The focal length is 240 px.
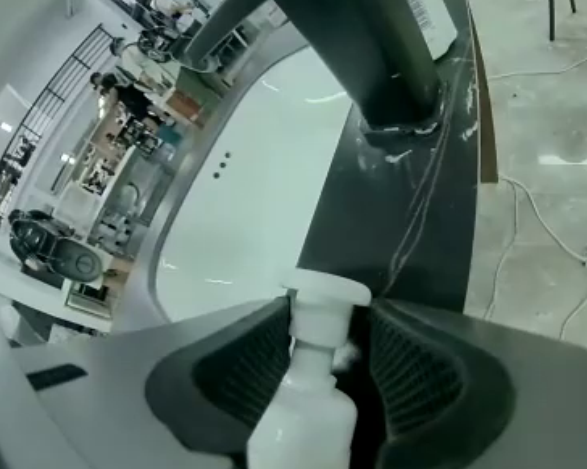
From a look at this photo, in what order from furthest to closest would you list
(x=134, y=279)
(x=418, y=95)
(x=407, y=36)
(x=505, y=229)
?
(x=505, y=229)
(x=134, y=279)
(x=418, y=95)
(x=407, y=36)

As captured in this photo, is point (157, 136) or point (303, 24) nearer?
point (303, 24)

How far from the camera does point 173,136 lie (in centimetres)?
307.5

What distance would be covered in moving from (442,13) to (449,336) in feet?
0.636

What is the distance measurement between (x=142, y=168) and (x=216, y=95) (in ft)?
4.011

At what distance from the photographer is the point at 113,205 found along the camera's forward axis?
7.877 feet

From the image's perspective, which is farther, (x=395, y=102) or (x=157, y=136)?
(x=157, y=136)

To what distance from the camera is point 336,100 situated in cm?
32.1

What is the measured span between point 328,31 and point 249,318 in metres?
0.131

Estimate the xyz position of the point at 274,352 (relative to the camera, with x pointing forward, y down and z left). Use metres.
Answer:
(0.111, 0.054, 0.009)

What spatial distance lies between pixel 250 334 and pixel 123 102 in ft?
14.910

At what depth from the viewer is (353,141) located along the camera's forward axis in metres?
0.165

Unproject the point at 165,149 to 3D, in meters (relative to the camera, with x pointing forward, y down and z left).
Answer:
(3.183, -1.138, 1.860)

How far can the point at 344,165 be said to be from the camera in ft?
0.541

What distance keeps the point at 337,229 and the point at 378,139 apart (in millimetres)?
67

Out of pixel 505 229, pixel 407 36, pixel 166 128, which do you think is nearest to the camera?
pixel 407 36

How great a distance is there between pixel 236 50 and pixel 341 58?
381.6 centimetres

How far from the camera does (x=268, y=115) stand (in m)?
0.427

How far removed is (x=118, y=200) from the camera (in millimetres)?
2548

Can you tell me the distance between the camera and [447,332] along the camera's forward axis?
73 millimetres

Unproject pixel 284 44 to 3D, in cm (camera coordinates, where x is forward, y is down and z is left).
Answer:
(42.0, -39.8, 3.0)

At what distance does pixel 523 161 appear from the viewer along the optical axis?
64.4cm

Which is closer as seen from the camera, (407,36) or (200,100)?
(407,36)
